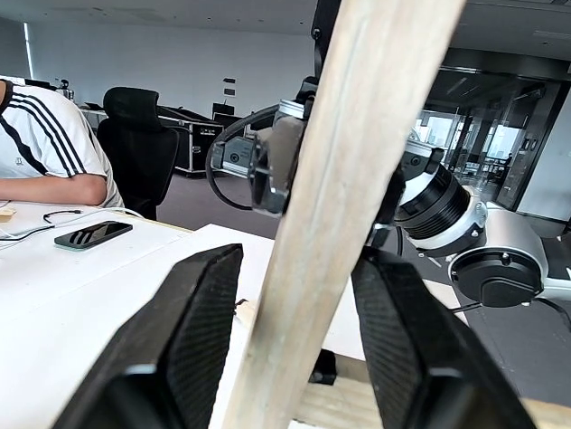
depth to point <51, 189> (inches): 32.9
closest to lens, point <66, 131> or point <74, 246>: point <74, 246>
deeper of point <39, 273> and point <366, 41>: point <39, 273>
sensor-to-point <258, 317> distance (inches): 3.5
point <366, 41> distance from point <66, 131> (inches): 42.7
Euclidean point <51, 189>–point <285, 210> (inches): 40.3
